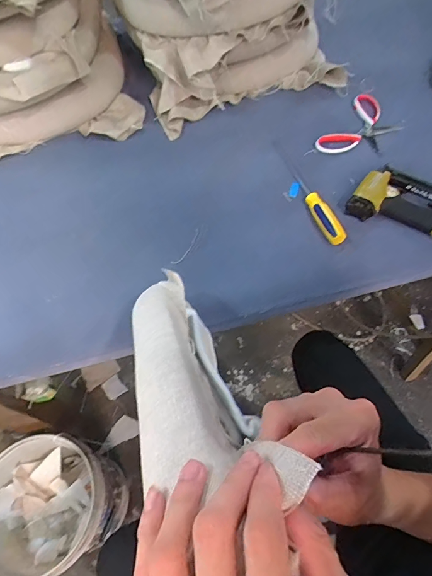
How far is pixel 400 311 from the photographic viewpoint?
1339 mm

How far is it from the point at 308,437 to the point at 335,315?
3.863ft

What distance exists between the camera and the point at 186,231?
0.730m

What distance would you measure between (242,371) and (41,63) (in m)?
1.049

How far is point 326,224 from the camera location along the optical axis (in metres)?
0.669

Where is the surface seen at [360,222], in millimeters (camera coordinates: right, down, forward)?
(258, -117, 670)

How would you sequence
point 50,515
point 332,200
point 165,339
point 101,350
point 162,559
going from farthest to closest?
point 50,515, point 332,200, point 101,350, point 165,339, point 162,559

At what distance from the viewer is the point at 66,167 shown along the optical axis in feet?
2.763

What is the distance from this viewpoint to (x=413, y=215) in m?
0.649

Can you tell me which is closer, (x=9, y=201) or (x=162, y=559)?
(x=162, y=559)

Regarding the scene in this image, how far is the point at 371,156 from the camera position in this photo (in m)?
0.752

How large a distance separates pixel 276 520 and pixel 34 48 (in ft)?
3.039

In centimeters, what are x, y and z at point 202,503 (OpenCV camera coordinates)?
(-0.7, 10.9, 19.0)

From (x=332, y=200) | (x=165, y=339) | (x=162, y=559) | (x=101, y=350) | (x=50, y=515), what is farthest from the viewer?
(x=50, y=515)

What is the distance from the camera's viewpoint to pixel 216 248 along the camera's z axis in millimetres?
765

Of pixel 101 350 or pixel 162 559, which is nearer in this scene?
pixel 162 559

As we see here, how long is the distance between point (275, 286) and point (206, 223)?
188 mm

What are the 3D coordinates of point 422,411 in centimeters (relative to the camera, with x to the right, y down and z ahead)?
(66.2, 39.7, 120.6)

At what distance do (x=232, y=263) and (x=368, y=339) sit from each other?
77.1 cm

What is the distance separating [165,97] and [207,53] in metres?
0.133

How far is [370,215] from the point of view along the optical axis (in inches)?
26.04

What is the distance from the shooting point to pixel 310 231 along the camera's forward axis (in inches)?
27.04

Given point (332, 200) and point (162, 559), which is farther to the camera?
point (332, 200)
